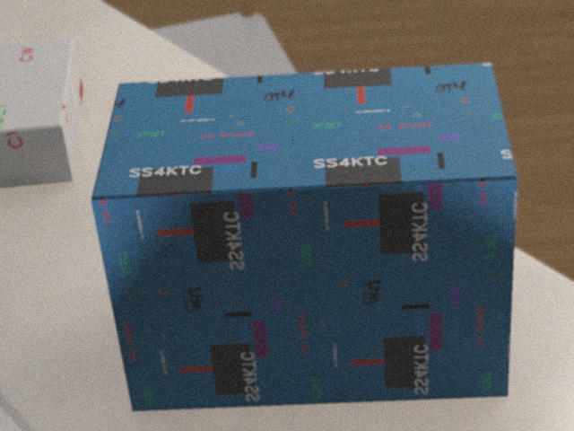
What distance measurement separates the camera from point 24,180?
0.516 m

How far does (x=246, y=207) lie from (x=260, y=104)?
0.046 meters

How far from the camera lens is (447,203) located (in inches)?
14.10

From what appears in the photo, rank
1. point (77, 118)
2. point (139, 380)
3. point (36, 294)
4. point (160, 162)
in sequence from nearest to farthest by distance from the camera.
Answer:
1. point (160, 162)
2. point (139, 380)
3. point (36, 294)
4. point (77, 118)

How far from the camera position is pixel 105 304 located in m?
0.453

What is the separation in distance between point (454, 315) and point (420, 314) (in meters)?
0.010

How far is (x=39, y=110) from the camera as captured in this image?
0.512 m

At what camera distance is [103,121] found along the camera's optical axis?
555 mm

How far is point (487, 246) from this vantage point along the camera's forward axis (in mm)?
367

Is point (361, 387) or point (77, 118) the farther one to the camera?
point (77, 118)

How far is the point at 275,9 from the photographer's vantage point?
146.92 inches

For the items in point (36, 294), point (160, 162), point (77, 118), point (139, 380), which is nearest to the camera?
point (160, 162)

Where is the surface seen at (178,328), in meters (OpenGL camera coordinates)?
(-0.033, -0.034, -0.387)

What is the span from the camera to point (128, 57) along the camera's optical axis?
599 millimetres

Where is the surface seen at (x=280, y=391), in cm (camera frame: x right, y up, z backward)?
(-0.2, -5.5, -40.2)

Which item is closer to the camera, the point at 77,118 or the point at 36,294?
the point at 36,294

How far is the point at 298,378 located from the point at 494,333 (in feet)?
0.204

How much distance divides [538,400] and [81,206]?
0.655 feet

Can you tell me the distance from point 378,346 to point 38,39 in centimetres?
30.1

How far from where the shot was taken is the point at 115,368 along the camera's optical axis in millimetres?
426

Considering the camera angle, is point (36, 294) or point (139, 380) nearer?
point (139, 380)

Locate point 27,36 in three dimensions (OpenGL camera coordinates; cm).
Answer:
(-12.7, 8.7, -62.4)

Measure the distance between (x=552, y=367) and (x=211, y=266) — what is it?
0.391 feet
